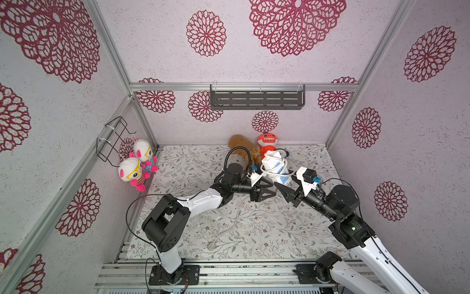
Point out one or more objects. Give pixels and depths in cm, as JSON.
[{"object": "white plush blue dotted shirt", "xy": [143, 152], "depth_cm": 94.4}, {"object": "white plush red striped shirt", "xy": [130, 169], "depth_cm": 86.4}, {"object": "aluminium base rail", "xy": [279, 276], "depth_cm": 76.7}, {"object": "black wire basket", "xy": [116, 128], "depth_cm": 82.0}]
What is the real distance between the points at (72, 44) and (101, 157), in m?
0.398
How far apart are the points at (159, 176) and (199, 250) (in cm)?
50.3
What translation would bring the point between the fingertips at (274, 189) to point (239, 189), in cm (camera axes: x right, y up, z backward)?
-14.8, 0.9, 3.9
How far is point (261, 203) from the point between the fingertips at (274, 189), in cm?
23.0
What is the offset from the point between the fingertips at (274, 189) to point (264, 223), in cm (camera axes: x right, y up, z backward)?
-1.5, -18.5, -13.8
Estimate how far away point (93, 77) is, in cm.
72.5
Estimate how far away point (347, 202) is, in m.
0.465
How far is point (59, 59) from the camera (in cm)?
58.1
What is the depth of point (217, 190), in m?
0.658
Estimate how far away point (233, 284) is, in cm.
74.6
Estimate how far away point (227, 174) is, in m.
0.668
